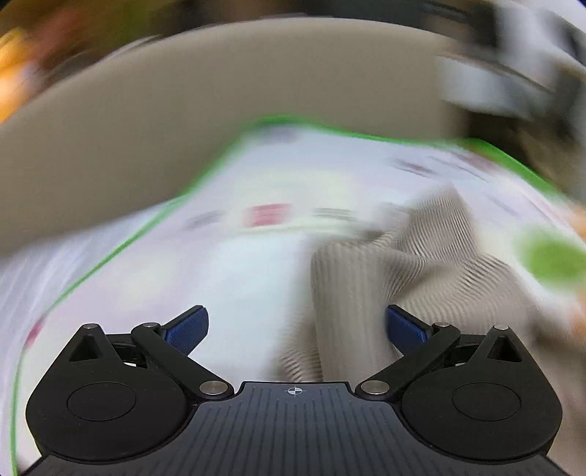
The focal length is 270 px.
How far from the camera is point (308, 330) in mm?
232

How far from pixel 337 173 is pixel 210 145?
0.825 feet

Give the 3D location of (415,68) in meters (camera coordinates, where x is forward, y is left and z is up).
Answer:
(0.513, -0.292, 0.422)

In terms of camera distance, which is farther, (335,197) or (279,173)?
(279,173)

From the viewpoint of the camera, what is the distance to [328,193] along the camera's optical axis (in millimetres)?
440

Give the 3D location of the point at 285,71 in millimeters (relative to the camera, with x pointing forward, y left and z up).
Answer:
(465, 16, 339)

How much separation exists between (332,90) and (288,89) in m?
0.095

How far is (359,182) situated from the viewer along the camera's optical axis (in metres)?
0.461

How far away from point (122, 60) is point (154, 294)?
464 mm

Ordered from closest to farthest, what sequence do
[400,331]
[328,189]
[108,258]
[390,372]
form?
[390,372], [400,331], [108,258], [328,189]

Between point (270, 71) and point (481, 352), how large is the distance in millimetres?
549

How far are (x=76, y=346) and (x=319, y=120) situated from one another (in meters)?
0.564

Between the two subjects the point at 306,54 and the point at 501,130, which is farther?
the point at 501,130

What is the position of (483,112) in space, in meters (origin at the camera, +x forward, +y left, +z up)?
(0.716, -0.671, 0.462)

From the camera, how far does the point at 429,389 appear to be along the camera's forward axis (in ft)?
0.188

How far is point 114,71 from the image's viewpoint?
0.368 meters

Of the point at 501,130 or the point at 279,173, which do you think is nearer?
the point at 279,173

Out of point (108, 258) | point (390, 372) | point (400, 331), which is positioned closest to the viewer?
point (390, 372)

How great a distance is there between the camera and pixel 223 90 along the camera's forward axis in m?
0.454

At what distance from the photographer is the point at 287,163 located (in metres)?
0.501

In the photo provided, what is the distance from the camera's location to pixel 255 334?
0.244 metres

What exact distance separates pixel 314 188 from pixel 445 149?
35.1cm

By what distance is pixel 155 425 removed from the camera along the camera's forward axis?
45mm
